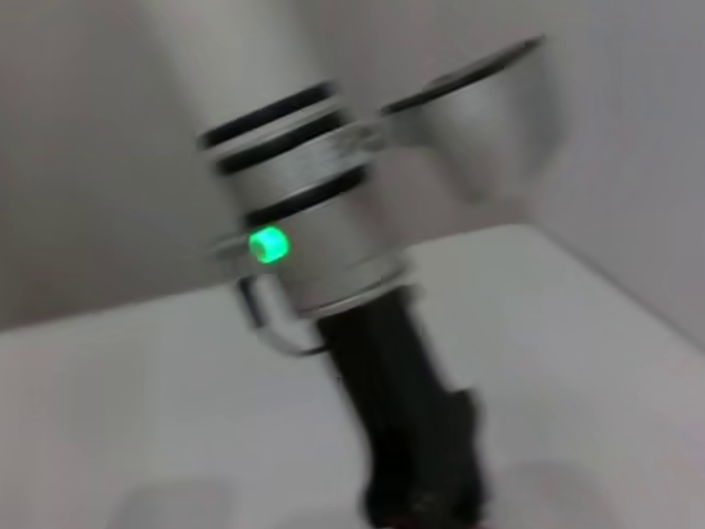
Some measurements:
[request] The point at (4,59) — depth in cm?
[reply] 89.6 cm
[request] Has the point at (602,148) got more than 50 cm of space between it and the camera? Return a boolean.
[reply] true
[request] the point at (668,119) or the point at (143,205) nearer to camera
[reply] the point at (668,119)
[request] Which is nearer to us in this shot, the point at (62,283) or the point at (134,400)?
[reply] the point at (134,400)
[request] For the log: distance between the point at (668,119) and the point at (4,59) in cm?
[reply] 71.4 cm
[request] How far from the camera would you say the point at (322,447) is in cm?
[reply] 53.1 cm
